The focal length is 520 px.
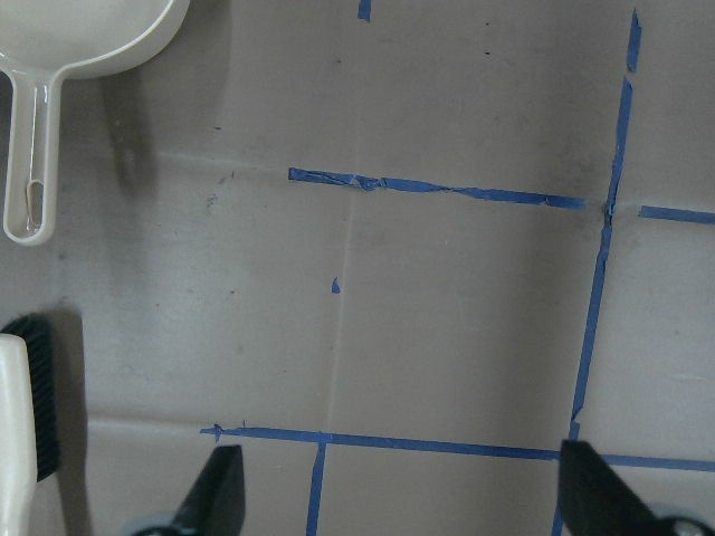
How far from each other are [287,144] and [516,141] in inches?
7.90

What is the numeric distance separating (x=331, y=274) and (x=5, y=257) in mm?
287

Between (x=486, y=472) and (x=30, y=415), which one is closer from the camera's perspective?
(x=30, y=415)

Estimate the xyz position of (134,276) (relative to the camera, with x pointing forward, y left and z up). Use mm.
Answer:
(461, 200, -7)

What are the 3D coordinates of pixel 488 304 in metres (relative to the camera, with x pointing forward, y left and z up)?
(0.476, -0.118, -0.033)

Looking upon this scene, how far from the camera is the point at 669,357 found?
48.8cm

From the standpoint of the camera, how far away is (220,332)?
470 millimetres

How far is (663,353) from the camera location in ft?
1.599

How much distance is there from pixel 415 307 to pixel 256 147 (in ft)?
0.655

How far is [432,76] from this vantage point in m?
0.447

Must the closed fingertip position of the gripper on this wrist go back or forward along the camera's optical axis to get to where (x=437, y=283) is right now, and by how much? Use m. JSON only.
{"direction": "forward", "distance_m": 0.311}

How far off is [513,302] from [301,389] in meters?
0.211

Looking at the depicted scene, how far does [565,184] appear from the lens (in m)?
0.464

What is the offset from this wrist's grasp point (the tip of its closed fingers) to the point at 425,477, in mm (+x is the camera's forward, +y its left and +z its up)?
(334, -50, -142)

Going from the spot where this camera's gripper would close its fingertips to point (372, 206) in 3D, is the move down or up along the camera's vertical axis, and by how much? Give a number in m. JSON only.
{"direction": "up", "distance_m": 0.113}

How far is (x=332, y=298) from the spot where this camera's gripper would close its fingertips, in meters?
0.313

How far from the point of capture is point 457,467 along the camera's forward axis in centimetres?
49.4

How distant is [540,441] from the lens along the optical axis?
0.494 metres

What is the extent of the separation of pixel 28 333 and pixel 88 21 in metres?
0.269

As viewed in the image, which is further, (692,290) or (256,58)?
(692,290)

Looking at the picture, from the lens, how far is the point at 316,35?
0.441 meters

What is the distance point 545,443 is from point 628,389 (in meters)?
0.093

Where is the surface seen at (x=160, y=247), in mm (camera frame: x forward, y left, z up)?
(459, 176, 18)

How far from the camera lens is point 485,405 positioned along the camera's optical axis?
1.599 feet

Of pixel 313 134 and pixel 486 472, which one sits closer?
pixel 313 134
